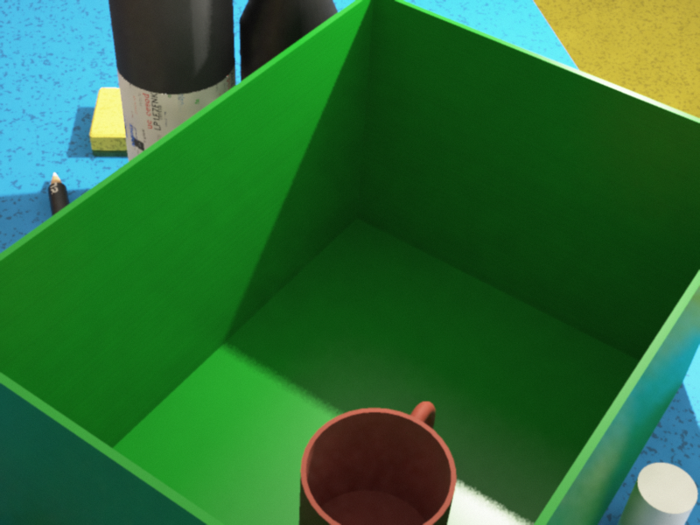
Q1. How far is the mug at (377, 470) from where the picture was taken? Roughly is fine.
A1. Approximately 67 cm.

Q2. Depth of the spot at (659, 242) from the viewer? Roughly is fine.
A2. Close to 71 cm.

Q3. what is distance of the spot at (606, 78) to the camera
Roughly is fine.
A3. Roughly 272 cm.

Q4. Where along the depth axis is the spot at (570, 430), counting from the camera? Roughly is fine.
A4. Maybe 74 cm.

